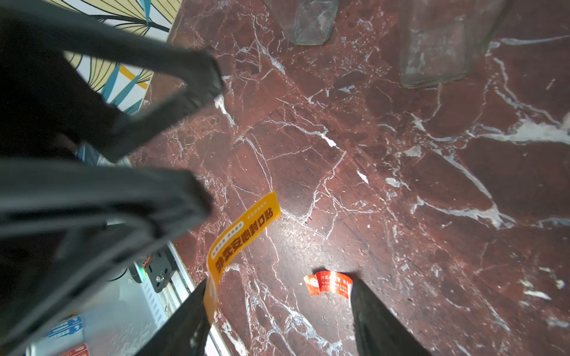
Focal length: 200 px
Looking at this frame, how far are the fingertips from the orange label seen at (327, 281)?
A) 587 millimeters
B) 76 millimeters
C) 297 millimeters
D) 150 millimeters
D
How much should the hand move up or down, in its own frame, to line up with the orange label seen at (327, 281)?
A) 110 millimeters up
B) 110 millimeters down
B
